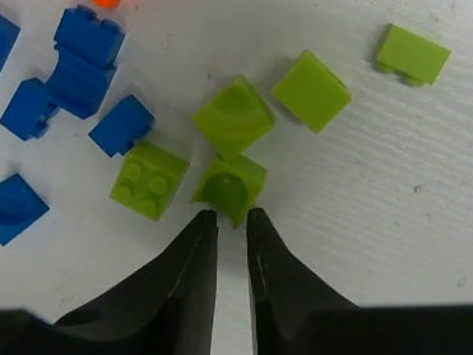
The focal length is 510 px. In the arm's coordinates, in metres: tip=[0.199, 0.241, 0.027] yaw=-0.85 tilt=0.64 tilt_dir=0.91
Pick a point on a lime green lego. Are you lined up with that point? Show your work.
Lime green lego: pixel (231, 184)
Going straight down, the gripper lands at: (232, 219)
Error right in the image ≈ 0.001 m
Error up in the image ≈ 0.011 m
Image right, in the arm's axes = (cos(yaw), sin(yaw)) = (cos(-0.85), sin(-0.85)) = (0.660, -0.751)
Image up, in the arm's axes = (-sin(yaw), cos(yaw)) = (0.751, 0.660)
Move = error right × image right + error up × image up = 0.001 × (0.660, -0.751) + 0.011 × (0.751, 0.660) = (0.009, 0.007) m
Target = tip + move = (0.199, 0.241) + (0.009, 0.007) = (0.208, 0.248) m
Distance to move = √(0.009² + 0.007²) = 0.011 m
Lined up (within 0.02 m)? 0.011 < 0.02, so yes
